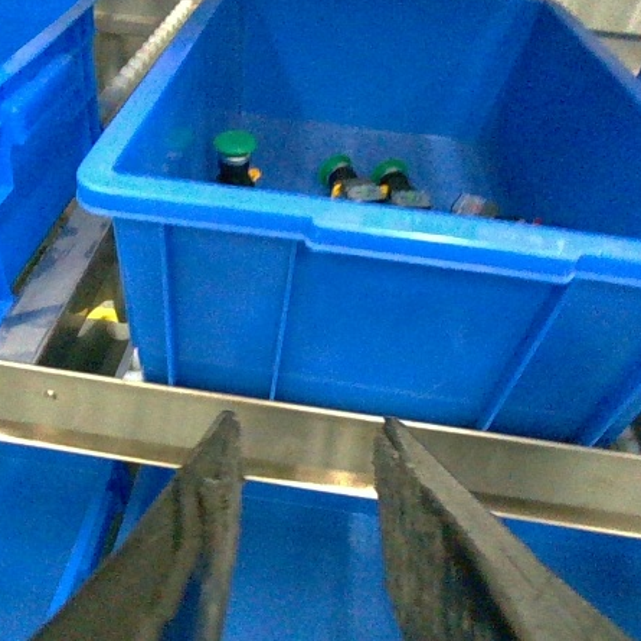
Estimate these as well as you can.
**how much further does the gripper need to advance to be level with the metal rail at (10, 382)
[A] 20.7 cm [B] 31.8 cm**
A

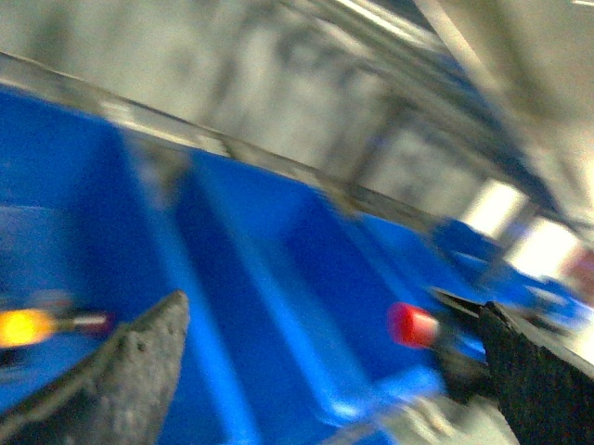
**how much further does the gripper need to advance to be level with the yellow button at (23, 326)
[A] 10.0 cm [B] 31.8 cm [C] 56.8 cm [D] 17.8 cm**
D

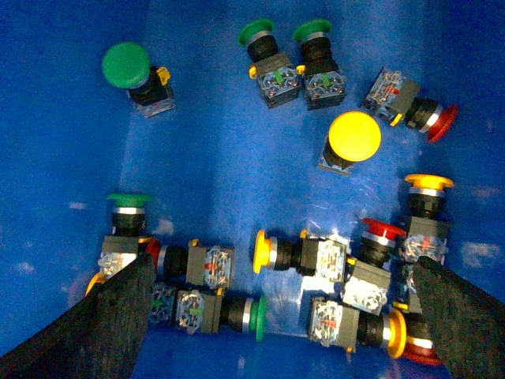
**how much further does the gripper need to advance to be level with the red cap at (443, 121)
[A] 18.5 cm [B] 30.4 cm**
A

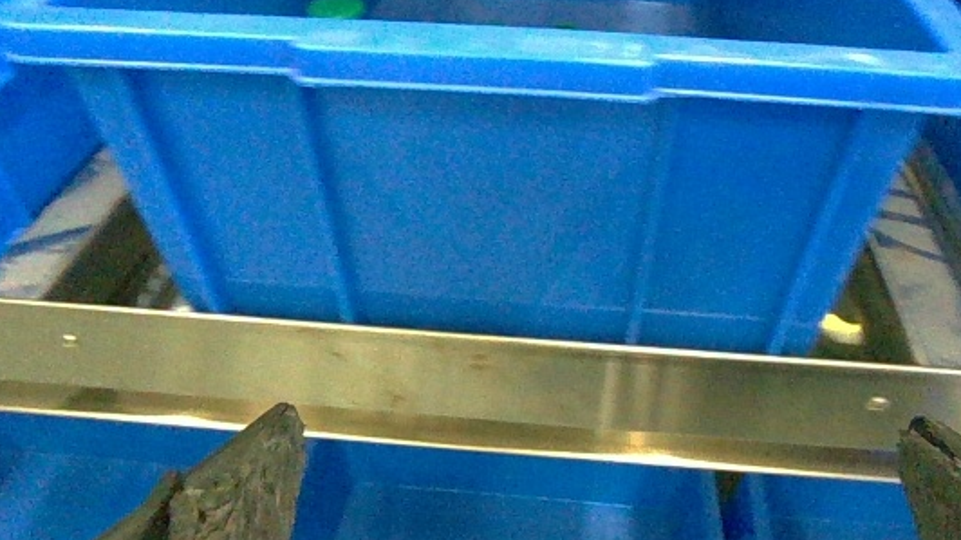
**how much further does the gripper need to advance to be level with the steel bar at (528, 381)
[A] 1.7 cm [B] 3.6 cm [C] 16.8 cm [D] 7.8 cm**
C

